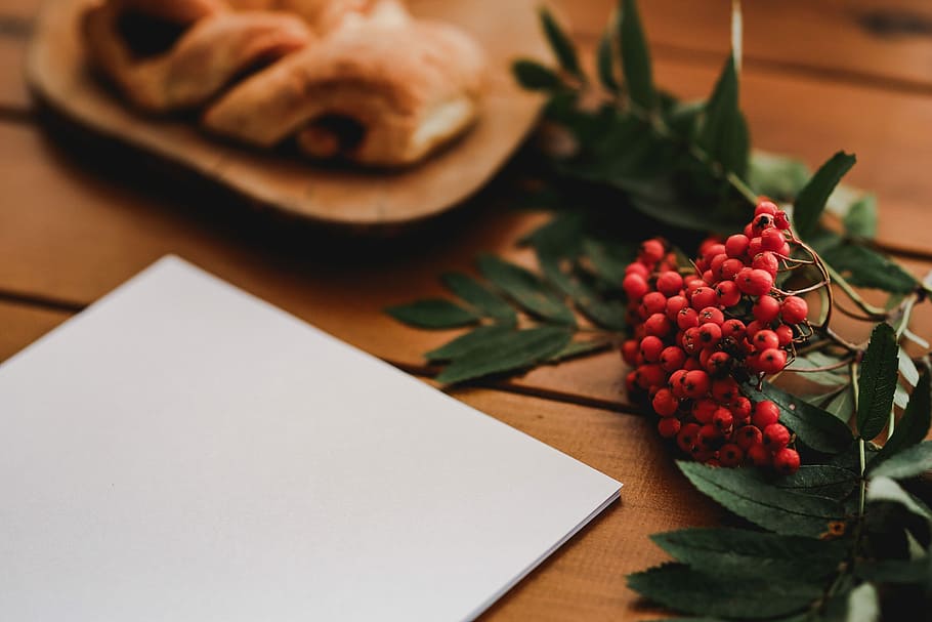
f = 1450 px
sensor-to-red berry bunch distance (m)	0.515
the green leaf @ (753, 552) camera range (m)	0.495
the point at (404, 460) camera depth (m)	0.557
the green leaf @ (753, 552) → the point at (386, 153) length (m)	0.266
